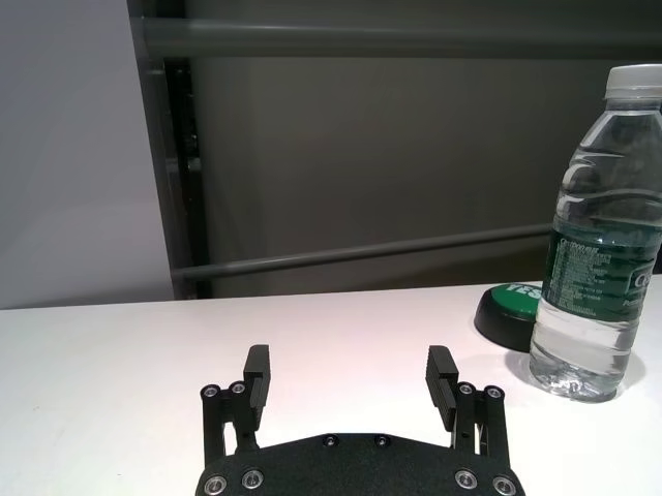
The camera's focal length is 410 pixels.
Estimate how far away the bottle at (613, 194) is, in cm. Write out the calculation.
Physical span ≈ 22.3 cm
Endpoints: (576, 399), (638, 65)
Span in the image = √((638 - 576)² + (399 - 65)²) = 340 px
Distance from the camera = focal length × physical span / span in the image = 410 × 22.3 / 340 = 26.9 cm
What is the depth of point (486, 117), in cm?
89.6
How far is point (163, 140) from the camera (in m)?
0.586
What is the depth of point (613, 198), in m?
0.247
